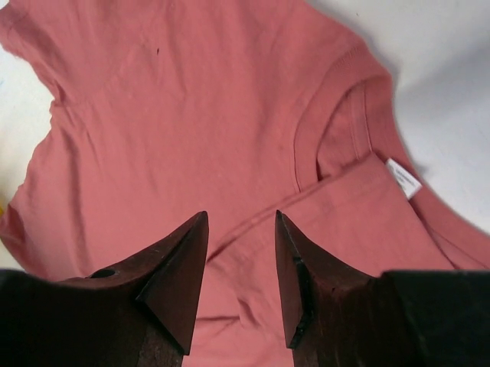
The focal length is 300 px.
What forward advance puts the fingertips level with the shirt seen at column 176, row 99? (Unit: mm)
Close to 135 mm.
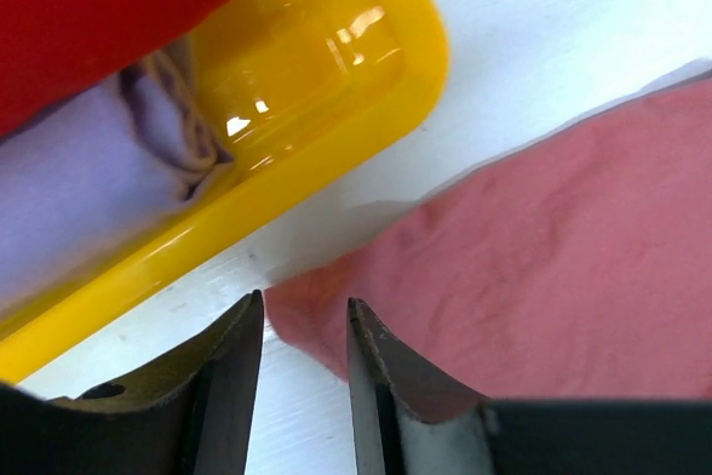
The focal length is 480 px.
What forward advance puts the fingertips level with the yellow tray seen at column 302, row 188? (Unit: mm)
Close to 6 mm.
